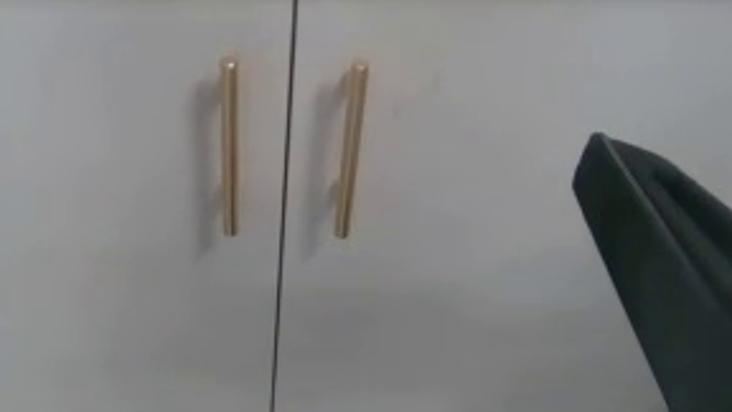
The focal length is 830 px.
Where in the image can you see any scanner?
not visible
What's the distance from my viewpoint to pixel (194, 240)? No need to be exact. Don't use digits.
sixty-one centimetres
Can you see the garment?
nope
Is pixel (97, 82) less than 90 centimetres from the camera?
yep
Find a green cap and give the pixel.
green cap not found
